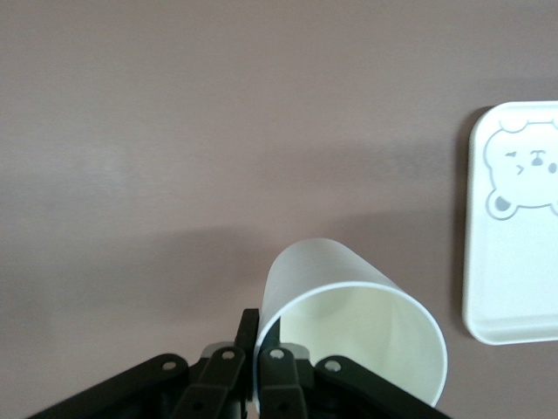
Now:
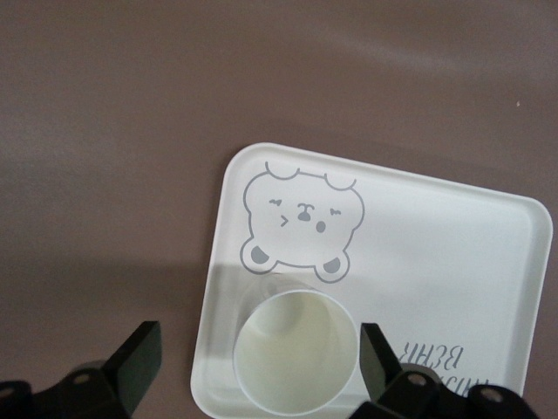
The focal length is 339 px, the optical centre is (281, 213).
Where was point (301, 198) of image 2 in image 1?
[532, 146]
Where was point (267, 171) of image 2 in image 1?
[501, 128]
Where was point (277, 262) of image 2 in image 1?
[518, 206]
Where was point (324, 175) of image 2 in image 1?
[551, 120]
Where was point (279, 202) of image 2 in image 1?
[514, 153]
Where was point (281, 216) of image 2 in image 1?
[517, 165]
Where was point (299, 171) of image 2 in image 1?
[528, 122]
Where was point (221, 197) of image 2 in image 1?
[469, 160]
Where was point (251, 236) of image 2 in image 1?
[494, 189]
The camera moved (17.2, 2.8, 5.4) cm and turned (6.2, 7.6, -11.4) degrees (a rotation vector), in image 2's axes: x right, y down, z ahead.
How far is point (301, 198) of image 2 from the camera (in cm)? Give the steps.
Same point in image 1: (532, 146)
Lens distortion: small
With the camera's turn undone = (532, 146) rotated by (-6.2, -7.6, 11.4) degrees = (471, 229)
Shift in x = 471 - 301 = 170 px
Pixels from centre = 471 - 281 = 190 px
Depth = (focal length * move right - pixels from centre * move ahead) / shift = (339 * 17.2 - 190 * 5.4) / 170 = (5830.8 - 1026) / 170 = 4804.8 / 170 = 28.3 cm
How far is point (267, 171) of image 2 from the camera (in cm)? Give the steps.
Same point in image 1: (501, 128)
Lens distortion: small
With the camera's turn undone = (501, 128) rotated by (-6.2, -7.6, 11.4) degrees = (447, 207)
Shift in x = 447 - 267 = 180 px
Pixels from centre = 447 - 281 = 166 px
Depth = (focal length * move right - pixels from centre * move ahead) / shift = (339 * 17.2 - 166 * 5.4) / 180 = (5830.8 - 896.4) / 180 = 4934.4 / 180 = 27.4 cm
